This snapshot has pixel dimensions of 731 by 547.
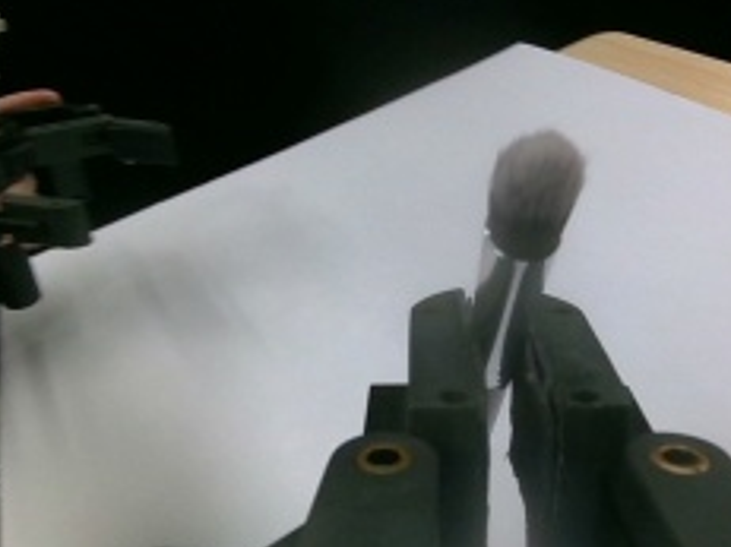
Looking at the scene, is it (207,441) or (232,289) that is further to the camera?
(232,289)

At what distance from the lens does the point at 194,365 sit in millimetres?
405

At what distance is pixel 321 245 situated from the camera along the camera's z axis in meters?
0.468

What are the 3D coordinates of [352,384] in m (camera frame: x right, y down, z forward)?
(-0.006, 0.057, 0.356)

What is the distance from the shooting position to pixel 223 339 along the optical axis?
0.417 metres

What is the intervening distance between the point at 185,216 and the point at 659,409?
39.5 cm

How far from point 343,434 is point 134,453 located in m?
0.114

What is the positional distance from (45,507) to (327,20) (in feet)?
2.265

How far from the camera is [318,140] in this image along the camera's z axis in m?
0.603

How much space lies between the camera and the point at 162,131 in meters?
0.415

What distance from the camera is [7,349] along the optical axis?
0.479 meters

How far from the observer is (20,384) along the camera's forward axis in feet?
1.446

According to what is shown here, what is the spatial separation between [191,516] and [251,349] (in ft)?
0.357

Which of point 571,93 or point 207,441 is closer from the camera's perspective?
point 207,441

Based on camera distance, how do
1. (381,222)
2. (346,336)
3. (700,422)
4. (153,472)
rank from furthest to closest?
(381,222)
(346,336)
(153,472)
(700,422)

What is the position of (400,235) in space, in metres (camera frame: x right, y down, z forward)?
(0.024, -0.025, 0.451)

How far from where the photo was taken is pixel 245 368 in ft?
1.281

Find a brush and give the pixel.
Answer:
(533, 203)
